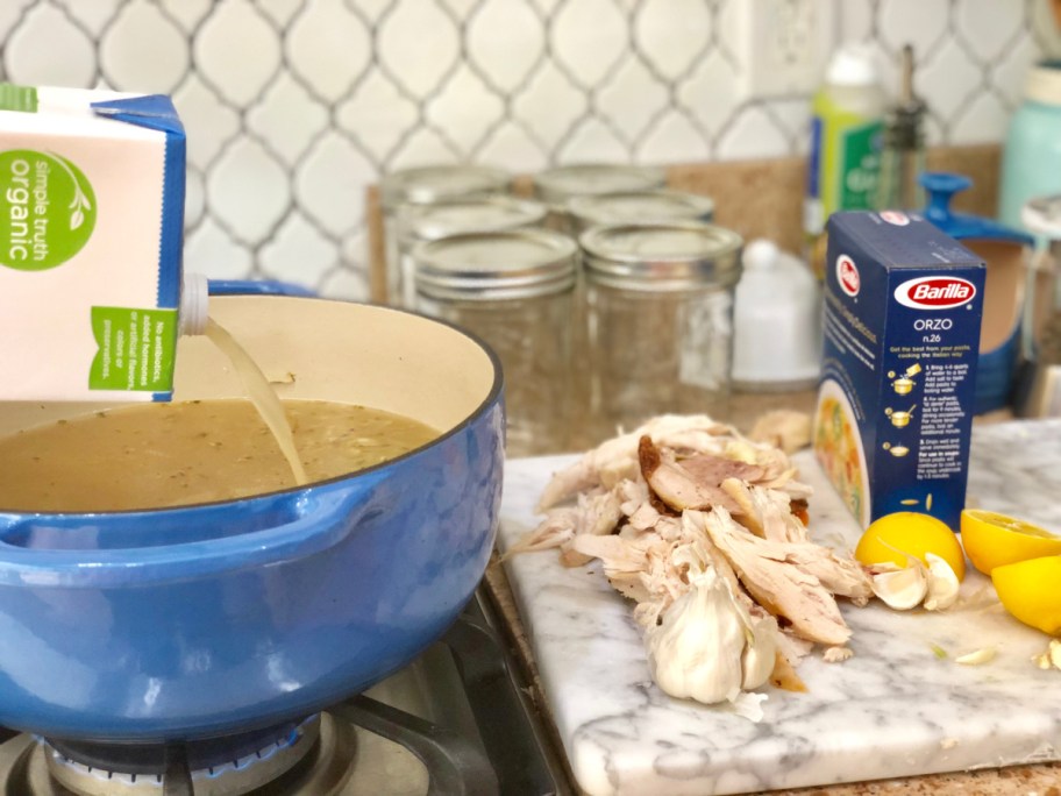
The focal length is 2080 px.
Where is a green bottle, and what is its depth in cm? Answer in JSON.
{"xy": [842, 147], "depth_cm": 151.3}
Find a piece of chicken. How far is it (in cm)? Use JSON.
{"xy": [777, 581], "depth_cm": 100.8}
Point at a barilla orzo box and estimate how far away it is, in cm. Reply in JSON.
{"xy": [898, 364], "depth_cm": 106.0}
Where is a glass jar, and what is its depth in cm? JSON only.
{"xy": [511, 320], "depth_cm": 137.9}
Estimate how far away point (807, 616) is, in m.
0.999
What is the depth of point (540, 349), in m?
1.389
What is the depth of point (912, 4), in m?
1.552
